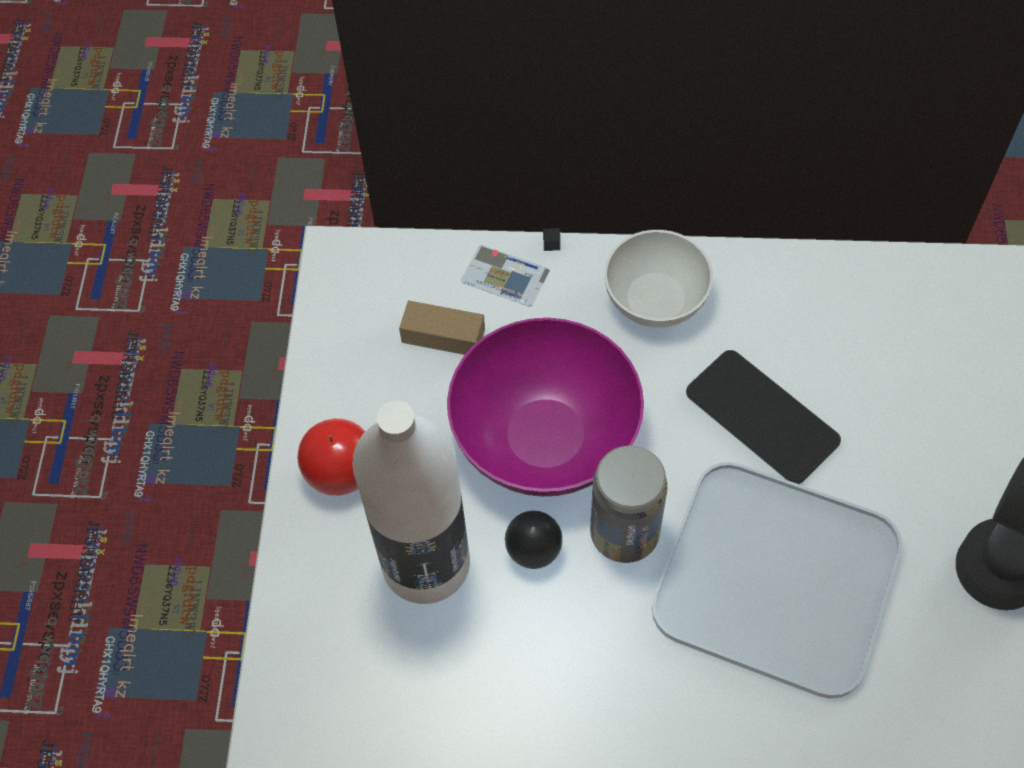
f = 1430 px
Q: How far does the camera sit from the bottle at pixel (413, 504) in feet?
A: 3.9 feet
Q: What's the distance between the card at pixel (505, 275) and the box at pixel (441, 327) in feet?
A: 0.4 feet
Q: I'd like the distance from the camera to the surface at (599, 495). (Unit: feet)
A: 4.3 feet
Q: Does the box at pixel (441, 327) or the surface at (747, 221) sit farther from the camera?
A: the surface at (747, 221)
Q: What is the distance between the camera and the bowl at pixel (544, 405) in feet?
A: 4.9 feet
